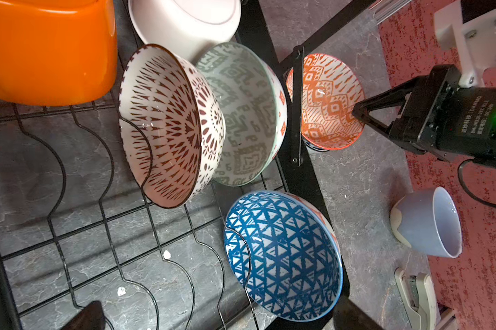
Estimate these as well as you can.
Input: If a printer prints this photo starting from its bottom edge, which of the stapler or the pale blue cup gets printed first?
A. the stapler B. the pale blue cup
Output: A
Input: If the image were mirrored left to right before planning, on which side, right or left, would the brown-patterned bowl at (166, 125) appear?
A. left B. right
Output: B
